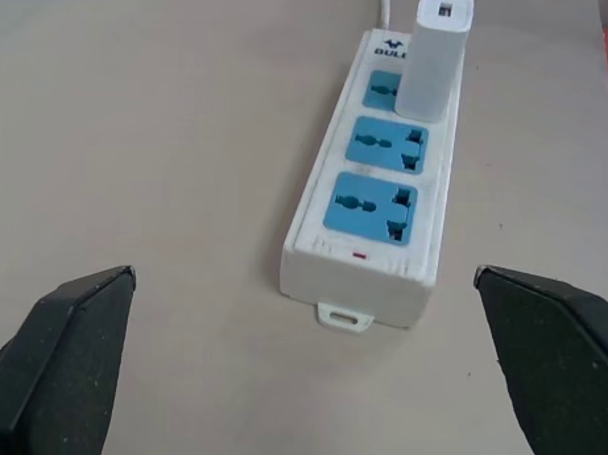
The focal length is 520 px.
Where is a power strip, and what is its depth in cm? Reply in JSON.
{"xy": [364, 238], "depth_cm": 19.9}
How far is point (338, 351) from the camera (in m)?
0.208
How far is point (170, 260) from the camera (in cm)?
23.6
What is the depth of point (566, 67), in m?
0.331
